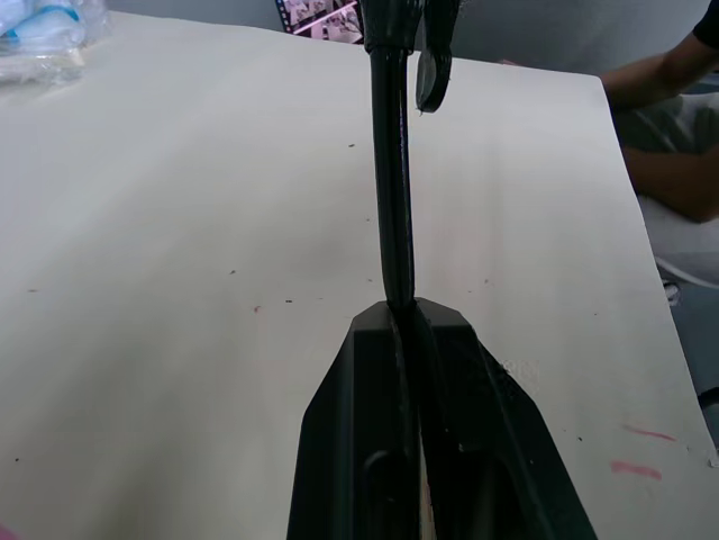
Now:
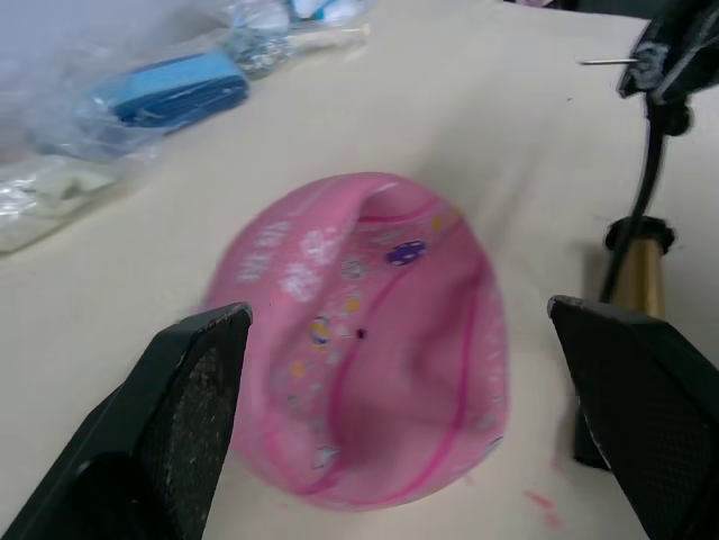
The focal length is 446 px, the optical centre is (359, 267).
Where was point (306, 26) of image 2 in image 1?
out of view
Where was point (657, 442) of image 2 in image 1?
on the gripper
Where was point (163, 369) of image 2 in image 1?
on the gripper
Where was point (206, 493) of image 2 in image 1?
on the gripper
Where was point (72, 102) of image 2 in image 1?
out of view
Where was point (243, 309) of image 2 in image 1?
on the gripper
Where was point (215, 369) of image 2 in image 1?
on the gripper
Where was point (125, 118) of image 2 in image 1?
out of view
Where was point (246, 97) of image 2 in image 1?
out of view
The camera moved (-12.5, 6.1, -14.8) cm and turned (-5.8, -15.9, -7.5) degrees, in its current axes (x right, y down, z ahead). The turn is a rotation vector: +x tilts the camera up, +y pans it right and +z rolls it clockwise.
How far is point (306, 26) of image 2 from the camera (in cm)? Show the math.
Same point in image 1: out of view, so can't triangulate
Depth by eye ≈ 64.6 cm
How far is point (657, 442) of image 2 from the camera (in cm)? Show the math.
Same point in image 1: it moves with the camera, so can't triangulate
Depth by eye ≈ 6.7 cm
